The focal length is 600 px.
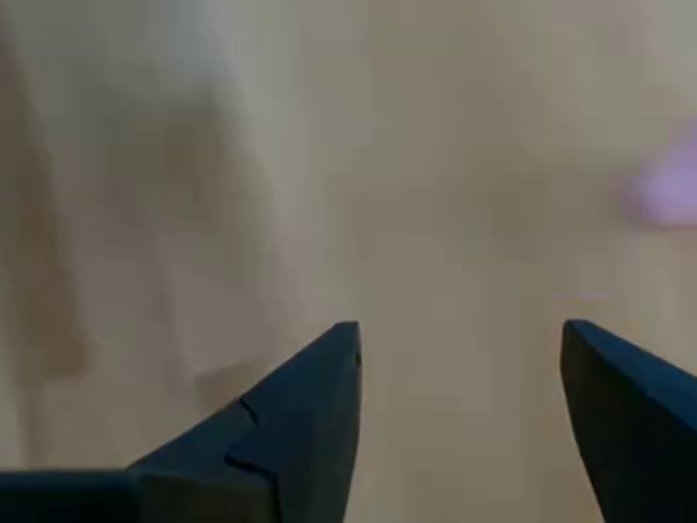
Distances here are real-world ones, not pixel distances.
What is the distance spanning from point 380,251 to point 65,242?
21.8 centimetres

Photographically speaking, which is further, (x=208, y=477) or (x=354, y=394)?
(x=354, y=394)

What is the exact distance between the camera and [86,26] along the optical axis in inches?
13.50

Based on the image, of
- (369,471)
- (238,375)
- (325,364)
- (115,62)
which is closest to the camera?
(325,364)

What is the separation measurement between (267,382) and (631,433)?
4.9 cm

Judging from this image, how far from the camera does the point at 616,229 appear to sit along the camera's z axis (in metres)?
0.172

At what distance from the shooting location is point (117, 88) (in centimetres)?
33.7

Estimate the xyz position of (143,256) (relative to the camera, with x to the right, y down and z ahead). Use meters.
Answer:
(-0.105, -0.003, 0.324)

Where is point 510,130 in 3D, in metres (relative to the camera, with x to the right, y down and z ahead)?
(0.049, -0.040, 0.177)

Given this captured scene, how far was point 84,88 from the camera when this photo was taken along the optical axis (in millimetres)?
338

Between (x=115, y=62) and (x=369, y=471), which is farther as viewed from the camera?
(x=115, y=62)

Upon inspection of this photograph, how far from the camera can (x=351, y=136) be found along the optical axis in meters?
0.178

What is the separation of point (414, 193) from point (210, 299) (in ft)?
0.574

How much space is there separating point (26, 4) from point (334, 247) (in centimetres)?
28.1

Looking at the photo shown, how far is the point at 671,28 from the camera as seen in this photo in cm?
18.0

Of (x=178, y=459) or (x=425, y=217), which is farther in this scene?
(x=425, y=217)

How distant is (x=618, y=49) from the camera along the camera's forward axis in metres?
0.179

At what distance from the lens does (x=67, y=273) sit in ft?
1.063

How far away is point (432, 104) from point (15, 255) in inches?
9.80

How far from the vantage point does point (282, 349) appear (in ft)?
1.035

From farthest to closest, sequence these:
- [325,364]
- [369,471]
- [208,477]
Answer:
[369,471]
[325,364]
[208,477]

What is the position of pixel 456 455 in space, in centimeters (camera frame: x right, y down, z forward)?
(3.0, 5.3, 16.5)

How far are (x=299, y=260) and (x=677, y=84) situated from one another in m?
0.130
